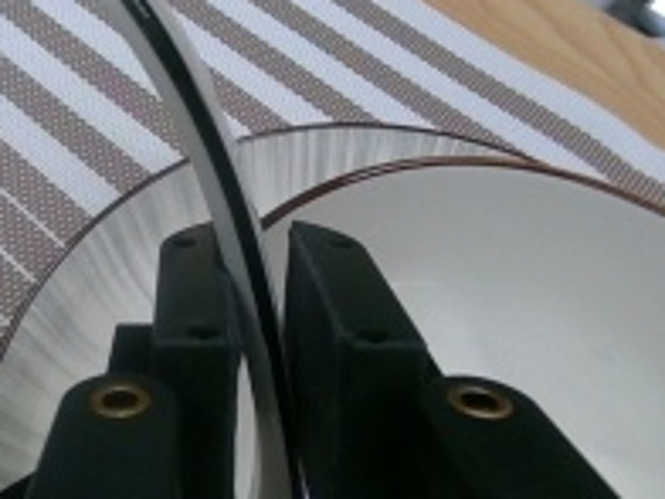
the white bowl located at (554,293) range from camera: 14.7 cm
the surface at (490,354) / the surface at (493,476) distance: 8.2 cm
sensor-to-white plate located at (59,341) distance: 14.8 cm
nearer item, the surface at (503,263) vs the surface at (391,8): the surface at (503,263)
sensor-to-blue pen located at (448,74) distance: not in this picture
